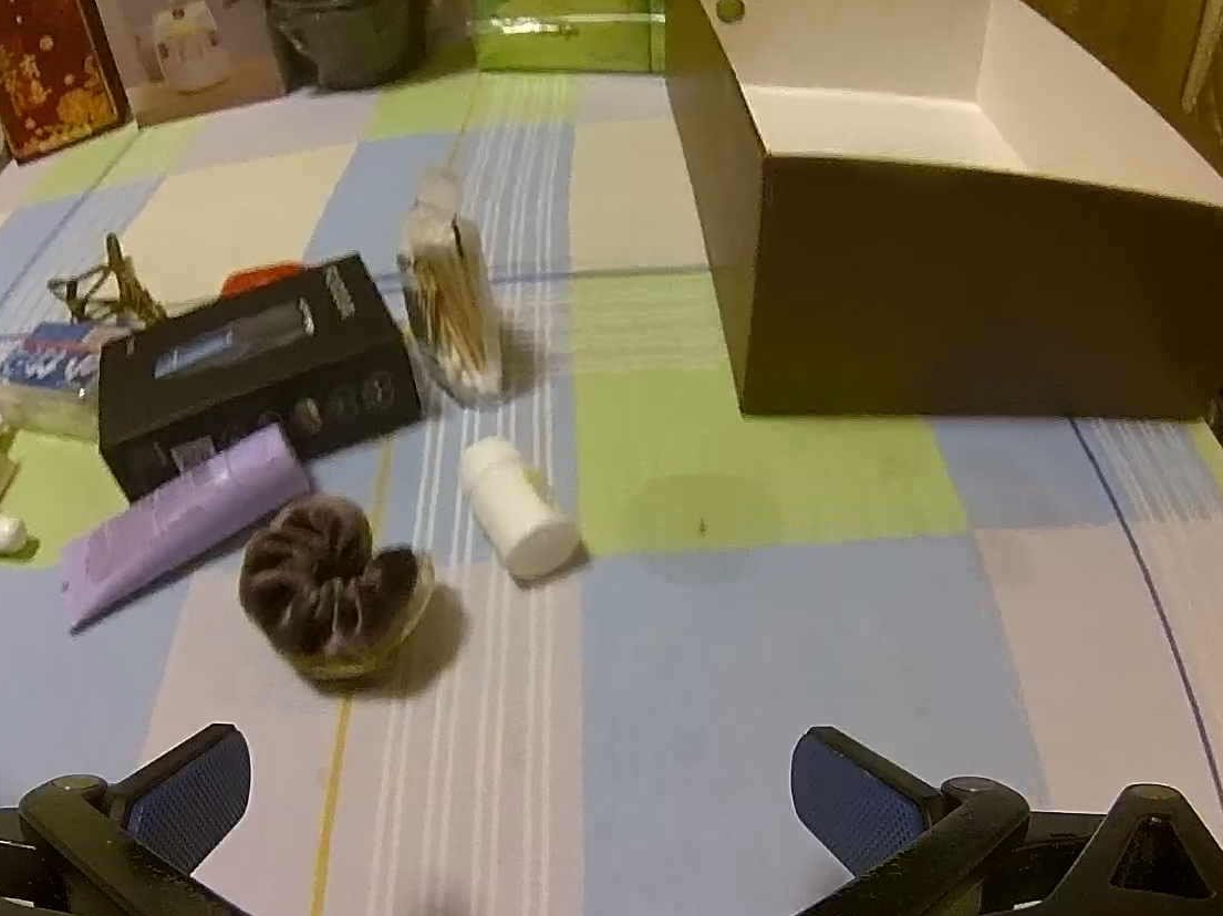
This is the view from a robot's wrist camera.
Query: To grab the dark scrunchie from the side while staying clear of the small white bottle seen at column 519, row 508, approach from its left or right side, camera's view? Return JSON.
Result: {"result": "left"}
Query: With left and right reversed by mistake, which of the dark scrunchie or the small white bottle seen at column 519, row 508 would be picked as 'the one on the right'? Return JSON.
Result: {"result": "the dark scrunchie"}
